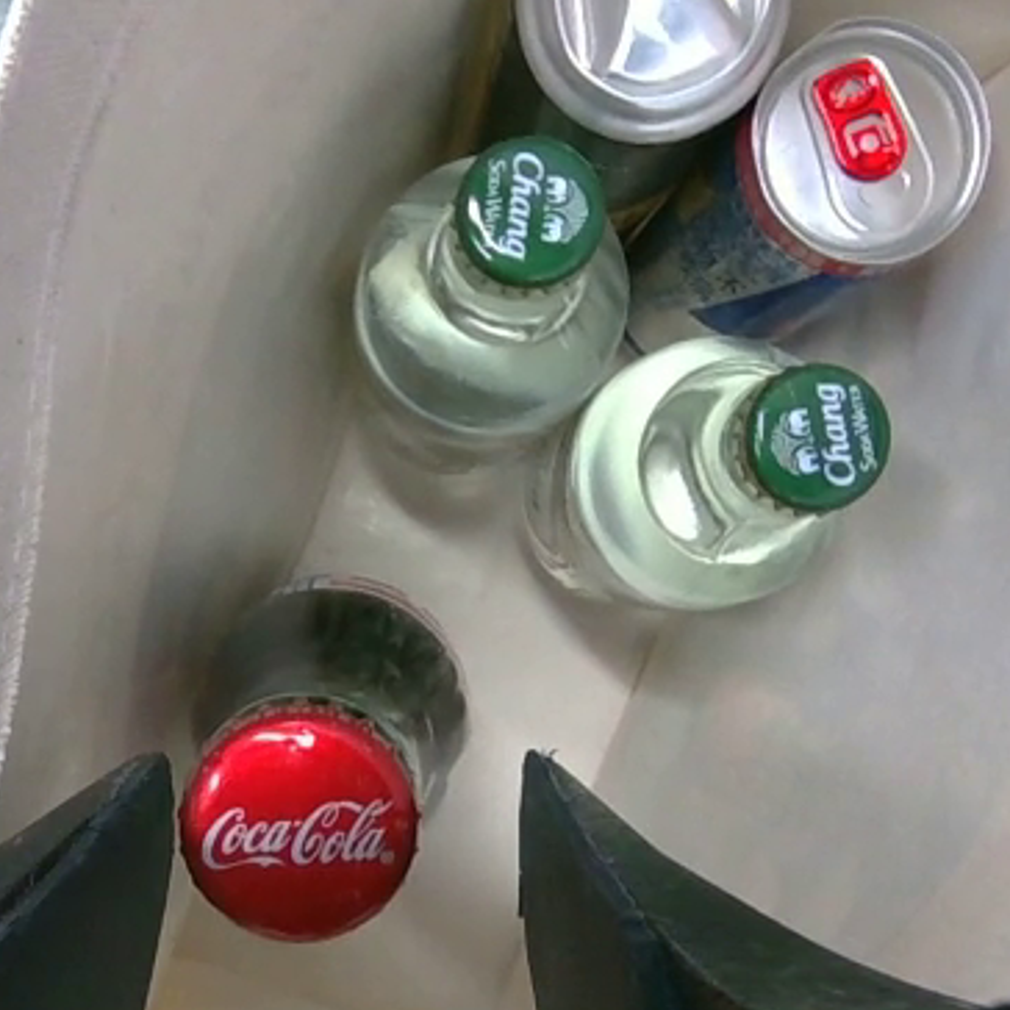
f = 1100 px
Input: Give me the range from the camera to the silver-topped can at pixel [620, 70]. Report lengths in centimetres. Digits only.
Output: 21.4
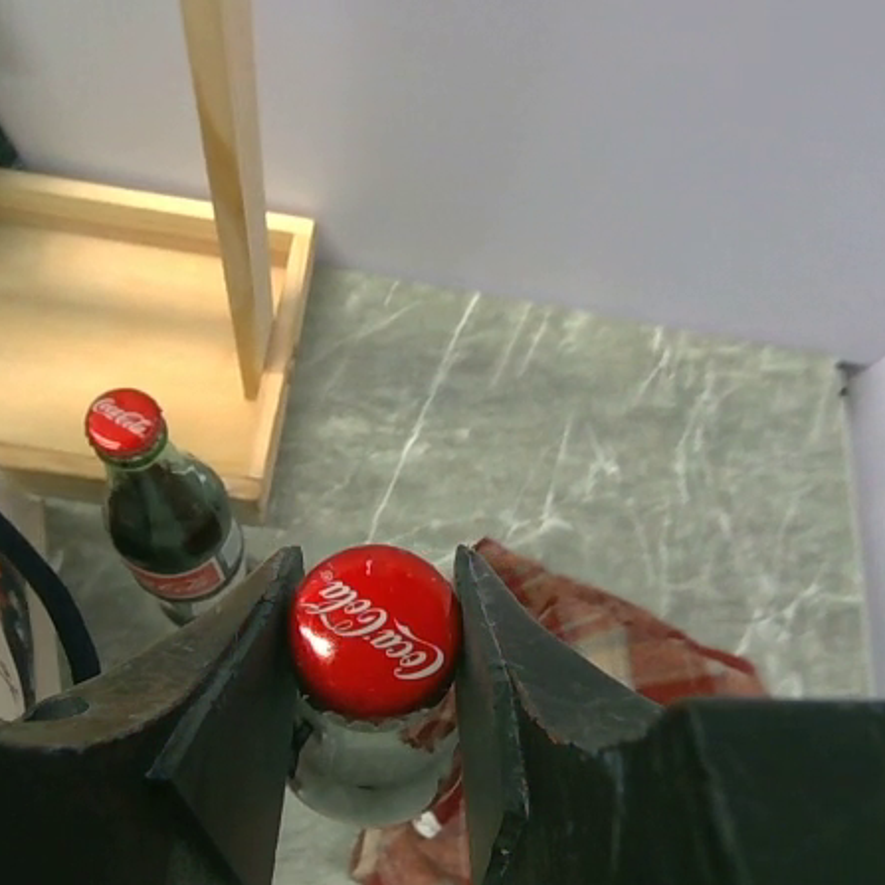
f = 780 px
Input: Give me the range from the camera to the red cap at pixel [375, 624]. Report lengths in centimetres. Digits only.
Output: 11.6
